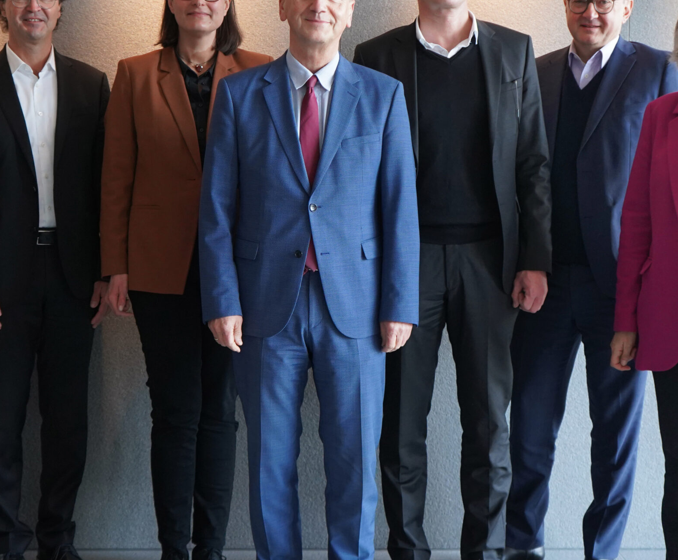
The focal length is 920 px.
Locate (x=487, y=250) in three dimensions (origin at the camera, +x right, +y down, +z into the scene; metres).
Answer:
(0.46, -0.09, 2.87)

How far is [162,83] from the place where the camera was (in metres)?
2.90

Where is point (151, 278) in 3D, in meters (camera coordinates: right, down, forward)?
(-0.59, 0.00, 2.87)

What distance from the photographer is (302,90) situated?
2.61 metres

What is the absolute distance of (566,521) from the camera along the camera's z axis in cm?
360

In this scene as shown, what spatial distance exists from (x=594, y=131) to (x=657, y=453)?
1367 millimetres

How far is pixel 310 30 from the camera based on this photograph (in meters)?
2.52

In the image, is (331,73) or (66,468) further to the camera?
(66,468)

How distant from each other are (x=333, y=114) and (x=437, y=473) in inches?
64.3

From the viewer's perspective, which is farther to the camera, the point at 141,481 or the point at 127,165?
the point at 141,481

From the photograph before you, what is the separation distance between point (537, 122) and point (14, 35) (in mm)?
1746

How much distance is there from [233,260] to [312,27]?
27.0 inches

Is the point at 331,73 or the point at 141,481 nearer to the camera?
the point at 331,73

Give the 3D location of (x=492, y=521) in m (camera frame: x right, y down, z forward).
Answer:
(0.48, 0.76, 2.95)

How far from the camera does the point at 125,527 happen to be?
3.52 m

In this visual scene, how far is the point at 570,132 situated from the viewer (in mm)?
3073

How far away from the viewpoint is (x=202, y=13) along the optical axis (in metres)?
2.85

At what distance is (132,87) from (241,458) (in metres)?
1.50

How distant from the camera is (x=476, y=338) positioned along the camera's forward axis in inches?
113

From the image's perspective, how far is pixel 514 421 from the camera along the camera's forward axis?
3268mm

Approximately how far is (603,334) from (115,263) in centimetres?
161
